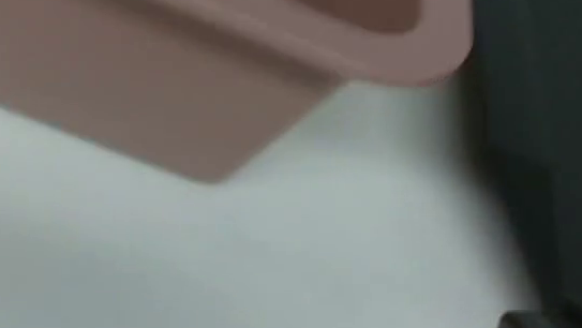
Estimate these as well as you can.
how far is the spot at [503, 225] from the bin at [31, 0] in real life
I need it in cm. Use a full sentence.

From the bin at [31, 0] to the spot at [503, 225] it is 19.5 cm.

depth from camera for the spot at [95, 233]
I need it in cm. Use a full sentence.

The spot at [95, 233] lies at roughly 26.6 cm from the camera.

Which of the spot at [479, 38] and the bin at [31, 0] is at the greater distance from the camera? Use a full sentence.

When the spot at [479, 38] and the bin at [31, 0] are compared by camera distance, the farther is the spot at [479, 38].

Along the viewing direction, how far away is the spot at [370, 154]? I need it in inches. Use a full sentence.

Measured from the camera, the spot at [370, 154] is 13.6 in away.

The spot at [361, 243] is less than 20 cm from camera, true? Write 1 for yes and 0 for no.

0

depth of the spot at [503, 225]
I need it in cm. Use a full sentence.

In camera coordinates, the spot at [503, 225] has a depth of 35.0 cm.

